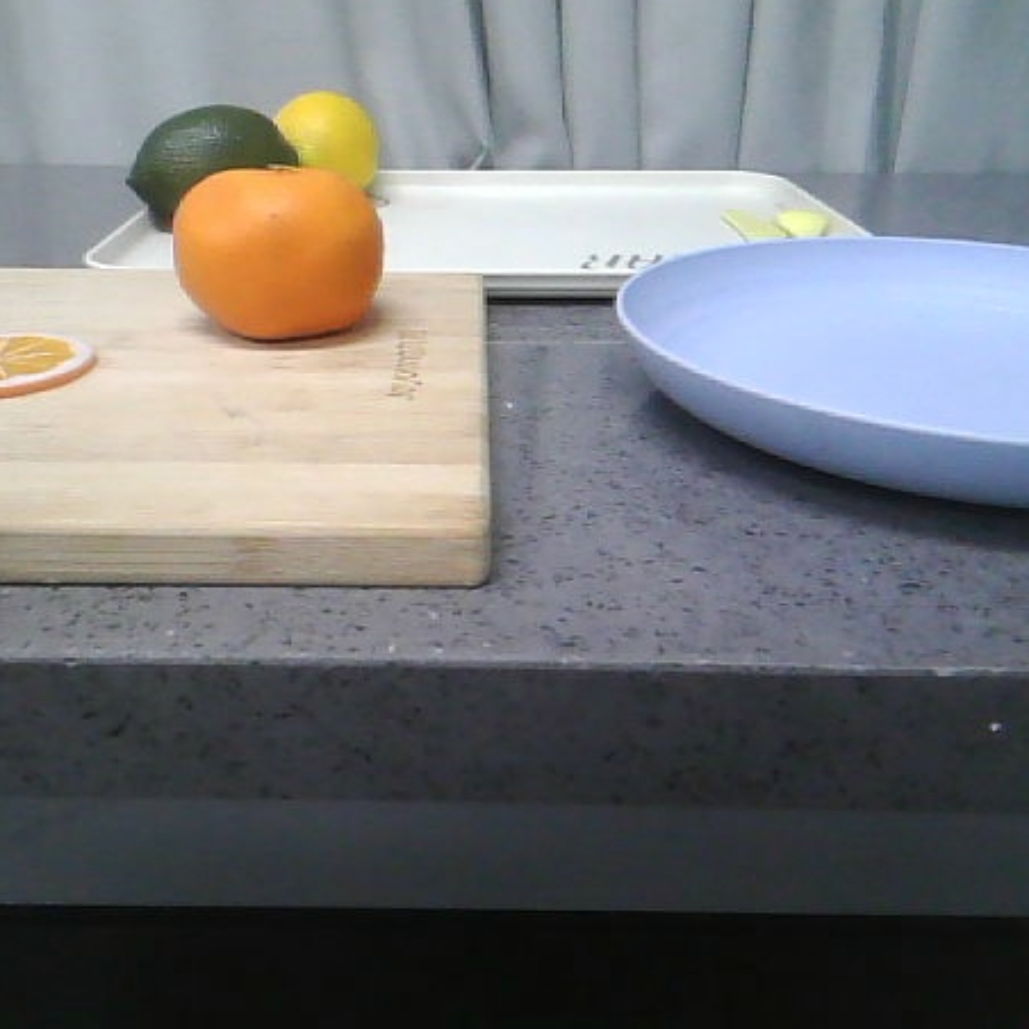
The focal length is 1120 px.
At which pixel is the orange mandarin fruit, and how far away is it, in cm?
(258, 251), 36.7 cm
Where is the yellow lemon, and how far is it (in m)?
(326, 130), 0.644 m
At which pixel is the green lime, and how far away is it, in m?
(190, 144), 0.588 m
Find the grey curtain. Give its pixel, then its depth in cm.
(458, 53), 79.4 cm
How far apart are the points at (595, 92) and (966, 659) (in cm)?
64.4
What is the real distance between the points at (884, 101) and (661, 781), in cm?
73.0
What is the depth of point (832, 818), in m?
0.286
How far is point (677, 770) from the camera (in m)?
0.255
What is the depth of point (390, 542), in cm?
26.7
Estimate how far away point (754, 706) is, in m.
0.248
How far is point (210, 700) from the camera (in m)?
0.250
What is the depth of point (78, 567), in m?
0.268
